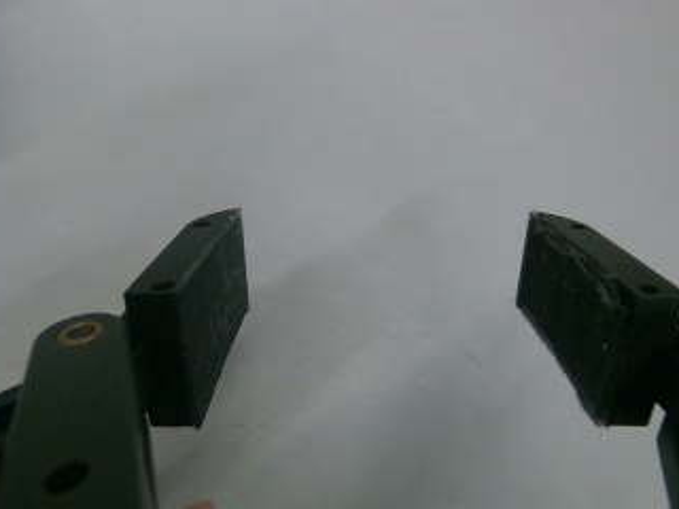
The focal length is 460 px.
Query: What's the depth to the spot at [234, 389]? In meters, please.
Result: Approx. 0.113 m
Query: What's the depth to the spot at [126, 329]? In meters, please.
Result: Approx. 0.073 m
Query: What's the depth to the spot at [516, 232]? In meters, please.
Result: Approx. 0.147 m
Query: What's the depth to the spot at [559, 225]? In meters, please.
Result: Approx. 0.094 m
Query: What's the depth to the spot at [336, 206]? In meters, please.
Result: Approx. 0.138 m
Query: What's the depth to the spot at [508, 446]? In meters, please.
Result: Approx. 0.120 m
